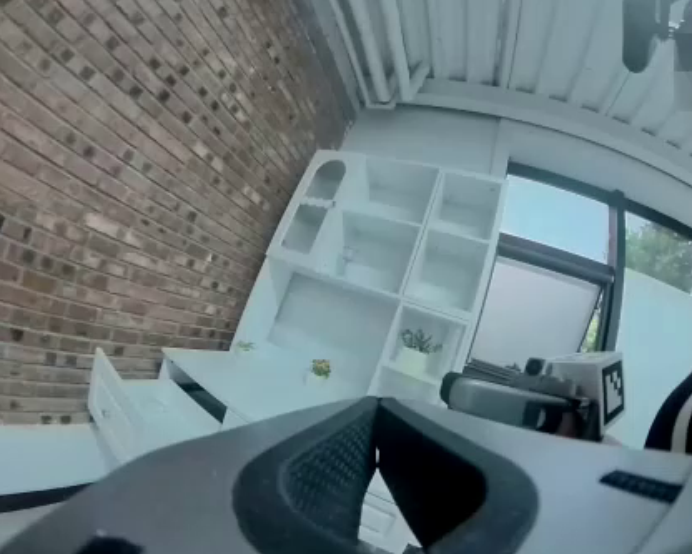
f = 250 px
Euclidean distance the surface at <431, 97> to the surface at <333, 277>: 1527 millimetres.
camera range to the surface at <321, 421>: 86 millimetres.
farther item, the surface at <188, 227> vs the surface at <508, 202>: The surface at <508, 202>.
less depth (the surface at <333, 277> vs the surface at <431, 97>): The surface at <333, 277>.
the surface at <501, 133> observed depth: 1391 millimetres.
